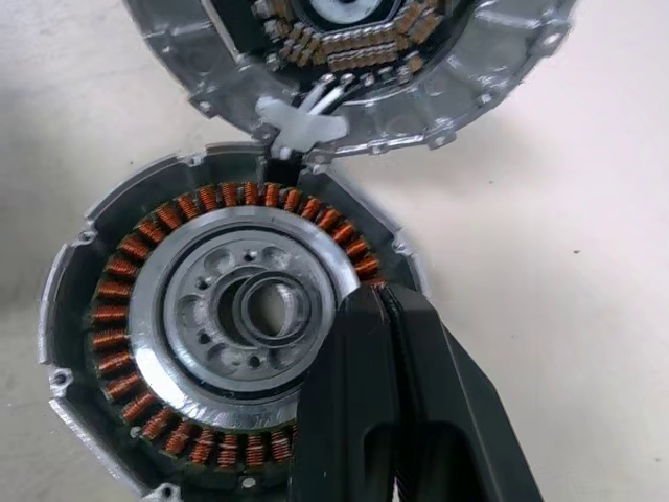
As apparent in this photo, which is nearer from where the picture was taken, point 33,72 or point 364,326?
point 364,326

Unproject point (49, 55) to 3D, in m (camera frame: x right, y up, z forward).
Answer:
(-0.103, 0.072, 0.148)

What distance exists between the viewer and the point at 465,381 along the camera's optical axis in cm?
6.3

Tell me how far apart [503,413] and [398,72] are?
82mm

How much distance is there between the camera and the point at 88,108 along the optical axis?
5.63 inches

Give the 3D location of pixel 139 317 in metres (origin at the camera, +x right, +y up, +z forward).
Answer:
(-0.047, -0.016, 0.100)

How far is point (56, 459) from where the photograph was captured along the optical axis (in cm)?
10.4

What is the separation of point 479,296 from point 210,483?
0.337 feet

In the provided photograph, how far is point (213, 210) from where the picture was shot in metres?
0.115

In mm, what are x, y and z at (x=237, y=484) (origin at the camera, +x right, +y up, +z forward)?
(-22, -54, 96)

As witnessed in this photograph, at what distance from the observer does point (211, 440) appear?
3.78 inches

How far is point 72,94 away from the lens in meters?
0.144

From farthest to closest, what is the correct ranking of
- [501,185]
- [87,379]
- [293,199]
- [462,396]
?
[501,185] → [293,199] → [87,379] → [462,396]

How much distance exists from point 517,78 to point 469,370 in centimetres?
7.4

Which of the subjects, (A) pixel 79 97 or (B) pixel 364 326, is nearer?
(B) pixel 364 326

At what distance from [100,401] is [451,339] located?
8.1 centimetres

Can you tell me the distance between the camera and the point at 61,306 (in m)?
0.095

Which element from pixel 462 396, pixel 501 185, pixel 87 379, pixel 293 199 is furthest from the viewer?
pixel 501 185

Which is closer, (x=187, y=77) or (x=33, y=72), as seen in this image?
(x=187, y=77)

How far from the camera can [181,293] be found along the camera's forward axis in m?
0.104

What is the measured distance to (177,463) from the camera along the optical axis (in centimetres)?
9.4

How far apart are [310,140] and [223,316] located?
53 mm
